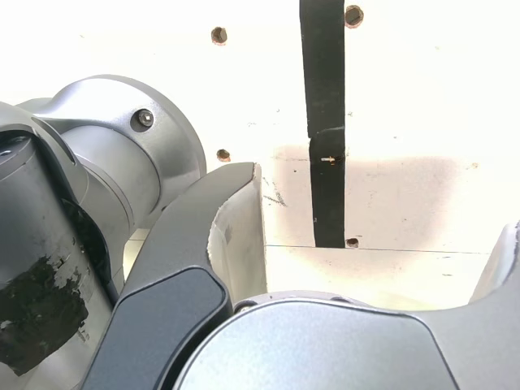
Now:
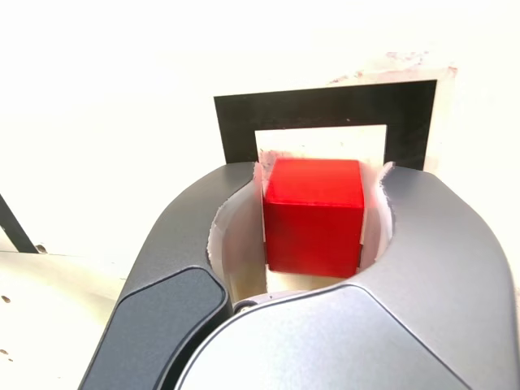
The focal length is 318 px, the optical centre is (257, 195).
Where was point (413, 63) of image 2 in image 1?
out of view
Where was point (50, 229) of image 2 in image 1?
[386, 220]
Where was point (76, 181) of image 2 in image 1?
[477, 163]
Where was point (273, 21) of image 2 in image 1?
out of view
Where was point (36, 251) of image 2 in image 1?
[343, 246]
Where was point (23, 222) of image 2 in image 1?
[352, 212]
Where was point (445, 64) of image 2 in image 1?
out of view
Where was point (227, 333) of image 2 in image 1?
on the gripper
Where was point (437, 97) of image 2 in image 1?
out of view
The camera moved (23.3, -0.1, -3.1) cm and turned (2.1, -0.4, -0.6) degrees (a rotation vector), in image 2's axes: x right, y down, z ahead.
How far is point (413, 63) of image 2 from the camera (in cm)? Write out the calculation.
Match in image 1: out of view, so can't triangulate
Depth by eye ≈ 12.7 cm
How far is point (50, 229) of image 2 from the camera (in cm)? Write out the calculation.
Match in image 1: (386, 220)
Lens distortion: small
With the camera's turn undone = (386, 220) rotated by (-2.1, 0.4, 0.6) degrees = (389, 233)
Shift in x = 389 − 50 = 339 px
Pixels from centre = 389 − 257 = 132 px
Depth = (focal length × move right − pixels from centre × move ahead) ÷ shift = (318 × 23.3 − 132 × (-3.1)) ÷ 339 = (7409.4 − (-409.2)) ÷ 339 = 7818.6 ÷ 339 = 23.1 cm
